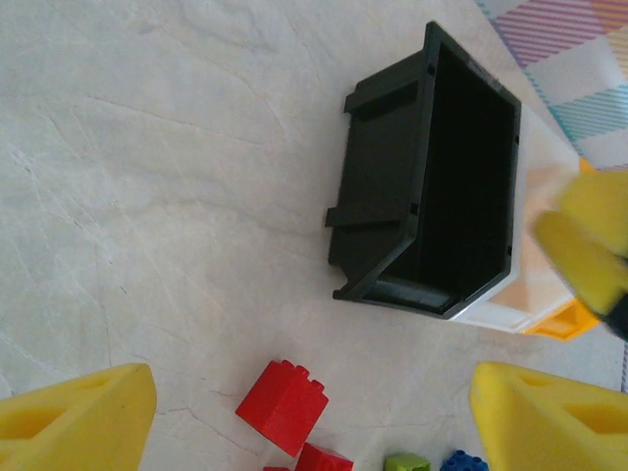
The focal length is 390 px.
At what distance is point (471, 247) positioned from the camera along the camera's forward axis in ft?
0.907

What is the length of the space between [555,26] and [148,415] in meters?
0.567

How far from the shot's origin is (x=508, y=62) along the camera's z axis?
46.5 cm

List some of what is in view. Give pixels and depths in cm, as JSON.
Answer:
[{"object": "black bin", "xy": [378, 195], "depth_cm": 24.8}, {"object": "red lego", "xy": [285, 404], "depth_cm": 21.8}]

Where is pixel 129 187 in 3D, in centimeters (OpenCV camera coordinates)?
(-9.5, -2.6, 20.3)

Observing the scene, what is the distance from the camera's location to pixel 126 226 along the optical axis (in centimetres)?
20.2

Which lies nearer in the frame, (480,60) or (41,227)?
(41,227)

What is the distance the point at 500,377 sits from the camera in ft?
0.263

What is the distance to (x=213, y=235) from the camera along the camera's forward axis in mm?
230

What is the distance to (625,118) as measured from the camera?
0.535 metres

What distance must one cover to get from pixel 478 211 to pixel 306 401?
18.1 centimetres

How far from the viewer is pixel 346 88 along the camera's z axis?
0.301 metres

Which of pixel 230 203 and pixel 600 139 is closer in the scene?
pixel 230 203

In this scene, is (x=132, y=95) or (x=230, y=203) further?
(x=230, y=203)

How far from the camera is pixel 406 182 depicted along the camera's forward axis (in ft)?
0.737

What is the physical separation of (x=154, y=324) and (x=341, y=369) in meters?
0.142

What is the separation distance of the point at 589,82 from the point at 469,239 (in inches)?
15.55

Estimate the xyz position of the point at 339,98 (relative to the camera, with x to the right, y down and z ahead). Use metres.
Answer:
(0.024, -0.106, 0.296)
